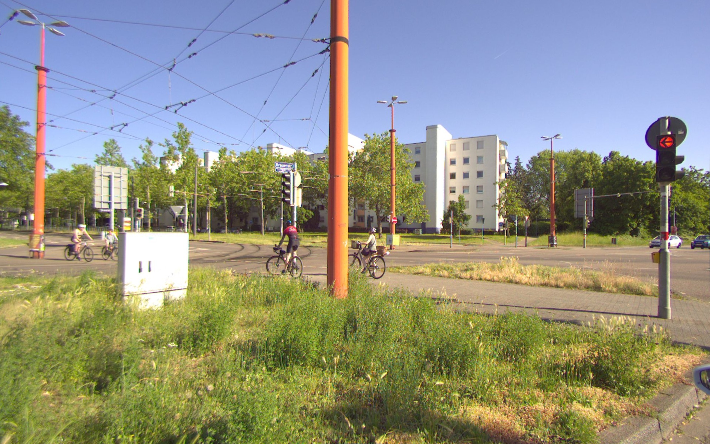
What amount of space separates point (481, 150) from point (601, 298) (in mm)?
66779

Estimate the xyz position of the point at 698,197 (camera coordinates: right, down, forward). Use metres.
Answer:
(65.92, -5.17, 70.40)

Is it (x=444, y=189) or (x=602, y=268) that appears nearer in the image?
(x=602, y=268)

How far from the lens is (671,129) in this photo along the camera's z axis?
661 cm

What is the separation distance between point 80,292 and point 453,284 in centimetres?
813

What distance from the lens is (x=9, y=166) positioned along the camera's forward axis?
54.6 meters

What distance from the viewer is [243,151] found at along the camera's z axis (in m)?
62.8

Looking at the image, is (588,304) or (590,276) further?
(590,276)

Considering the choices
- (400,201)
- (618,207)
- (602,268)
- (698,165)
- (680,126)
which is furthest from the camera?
(698,165)

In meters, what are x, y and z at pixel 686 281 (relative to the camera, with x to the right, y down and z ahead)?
(9.66, 1.61, 10.70)

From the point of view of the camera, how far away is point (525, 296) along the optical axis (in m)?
8.22

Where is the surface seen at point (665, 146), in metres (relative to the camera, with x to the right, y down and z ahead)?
(5.37, -1.31, 6.37)

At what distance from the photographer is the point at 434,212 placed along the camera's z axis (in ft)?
231

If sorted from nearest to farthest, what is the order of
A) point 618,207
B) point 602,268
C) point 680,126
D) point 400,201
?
point 680,126 → point 602,268 → point 400,201 → point 618,207

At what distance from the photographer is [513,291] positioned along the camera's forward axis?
8861 millimetres

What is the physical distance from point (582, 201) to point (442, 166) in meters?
34.8

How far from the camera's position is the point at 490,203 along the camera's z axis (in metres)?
59.4

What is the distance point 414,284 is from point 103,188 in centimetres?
2972

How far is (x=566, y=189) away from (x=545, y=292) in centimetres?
7724

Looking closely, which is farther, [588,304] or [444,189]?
[444,189]

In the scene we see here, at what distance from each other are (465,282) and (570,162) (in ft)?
269

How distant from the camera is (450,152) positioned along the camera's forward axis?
73.3 meters

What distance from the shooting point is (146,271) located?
22.1ft
